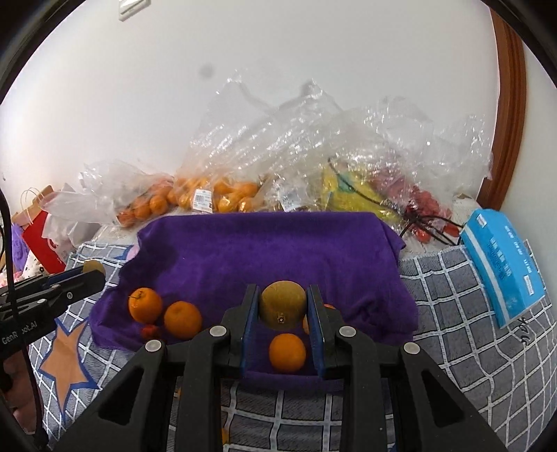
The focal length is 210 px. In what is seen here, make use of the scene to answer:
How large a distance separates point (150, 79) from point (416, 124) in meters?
0.471

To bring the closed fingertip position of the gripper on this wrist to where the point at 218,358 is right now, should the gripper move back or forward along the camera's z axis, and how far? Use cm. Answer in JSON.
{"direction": "back", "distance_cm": 6.3}

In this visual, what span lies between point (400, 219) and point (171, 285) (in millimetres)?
331

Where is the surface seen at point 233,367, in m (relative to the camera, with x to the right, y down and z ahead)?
(-0.017, 0.047, 0.065)

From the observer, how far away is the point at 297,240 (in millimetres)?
285

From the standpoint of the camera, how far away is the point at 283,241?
28.8cm

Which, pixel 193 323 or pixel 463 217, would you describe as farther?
pixel 463 217

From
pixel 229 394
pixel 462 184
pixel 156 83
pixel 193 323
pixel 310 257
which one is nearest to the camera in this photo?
pixel 229 394

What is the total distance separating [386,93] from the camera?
0.282 meters

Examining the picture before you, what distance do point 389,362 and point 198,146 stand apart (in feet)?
1.241

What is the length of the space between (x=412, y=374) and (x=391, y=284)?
0.151m

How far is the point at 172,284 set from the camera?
9.83 inches

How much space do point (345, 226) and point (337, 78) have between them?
0.254 meters

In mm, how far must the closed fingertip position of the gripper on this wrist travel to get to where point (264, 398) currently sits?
109

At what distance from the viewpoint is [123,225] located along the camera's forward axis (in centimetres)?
35.3

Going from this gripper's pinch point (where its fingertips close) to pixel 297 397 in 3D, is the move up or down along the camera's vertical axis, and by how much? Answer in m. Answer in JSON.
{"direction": "down", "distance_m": 0.103}

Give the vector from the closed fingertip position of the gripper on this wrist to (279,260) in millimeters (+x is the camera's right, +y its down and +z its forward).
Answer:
(-5, -6, 137)

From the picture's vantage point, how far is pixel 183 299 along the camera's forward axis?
23.3 cm

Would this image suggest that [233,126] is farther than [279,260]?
Yes

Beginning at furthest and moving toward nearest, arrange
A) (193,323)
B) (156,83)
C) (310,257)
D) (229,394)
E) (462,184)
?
(462,184) > (156,83) > (310,257) > (193,323) > (229,394)

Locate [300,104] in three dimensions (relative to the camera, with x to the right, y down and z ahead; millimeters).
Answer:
(30, -219, 307)

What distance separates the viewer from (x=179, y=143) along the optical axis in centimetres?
37.5

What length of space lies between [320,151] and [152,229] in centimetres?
28.4

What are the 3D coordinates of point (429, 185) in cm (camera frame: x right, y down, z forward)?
(23.3, -8.1, 27.6)

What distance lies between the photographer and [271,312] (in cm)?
10.3

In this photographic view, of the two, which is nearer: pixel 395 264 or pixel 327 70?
pixel 395 264

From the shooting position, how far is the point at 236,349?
7.1 centimetres
